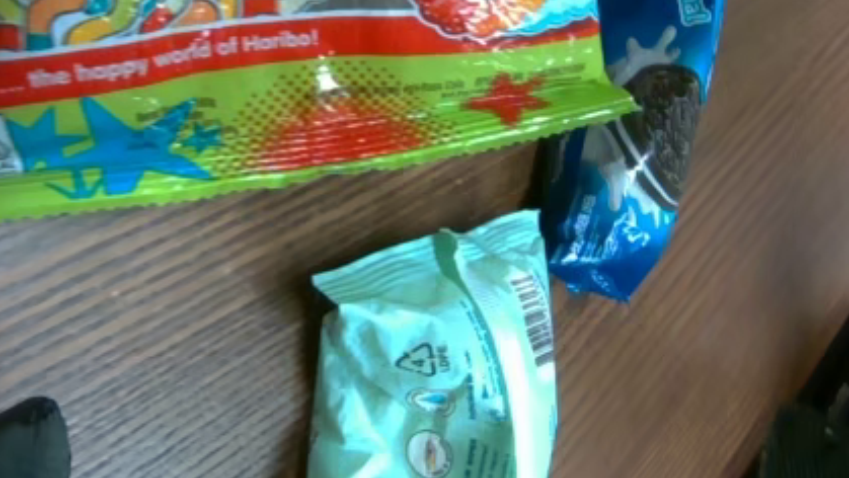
(1) With y measured downward from the top of the image, whose center has the lower y number, the barcode or the teal packet located at (432, 436)? Answer in JSON.
Solution: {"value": "the barcode"}
(2) If y coordinates were measured upward from the bottom edge of the photo, which of the barcode or the teal packet located at (432, 436) would have the larger y? Answer in JSON.
Solution: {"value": "the barcode"}
